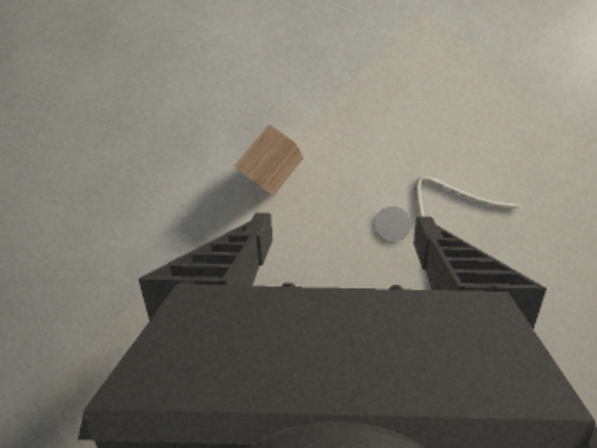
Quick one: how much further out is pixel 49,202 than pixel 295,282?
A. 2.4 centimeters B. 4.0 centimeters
B

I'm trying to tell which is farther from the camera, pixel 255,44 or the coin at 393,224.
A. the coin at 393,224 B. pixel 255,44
B

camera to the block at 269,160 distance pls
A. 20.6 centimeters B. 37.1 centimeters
A

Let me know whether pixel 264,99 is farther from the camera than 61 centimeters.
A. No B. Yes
A

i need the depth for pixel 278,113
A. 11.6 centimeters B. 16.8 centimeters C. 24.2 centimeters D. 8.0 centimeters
C

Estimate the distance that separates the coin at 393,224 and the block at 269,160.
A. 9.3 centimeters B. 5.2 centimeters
A

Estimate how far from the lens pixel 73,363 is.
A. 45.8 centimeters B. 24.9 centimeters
B

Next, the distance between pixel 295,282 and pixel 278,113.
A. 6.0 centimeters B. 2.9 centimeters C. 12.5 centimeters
C

